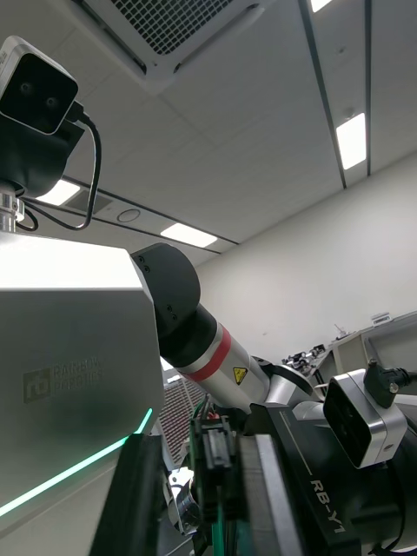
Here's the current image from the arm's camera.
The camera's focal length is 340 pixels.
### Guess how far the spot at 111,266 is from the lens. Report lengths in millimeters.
260 mm

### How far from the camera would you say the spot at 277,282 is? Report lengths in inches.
198.1 in

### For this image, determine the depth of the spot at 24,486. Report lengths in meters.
0.175 m

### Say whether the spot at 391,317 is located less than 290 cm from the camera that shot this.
No

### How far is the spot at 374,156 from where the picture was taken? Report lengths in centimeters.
406.5 cm

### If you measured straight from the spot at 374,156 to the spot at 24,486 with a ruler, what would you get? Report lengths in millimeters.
4714 mm

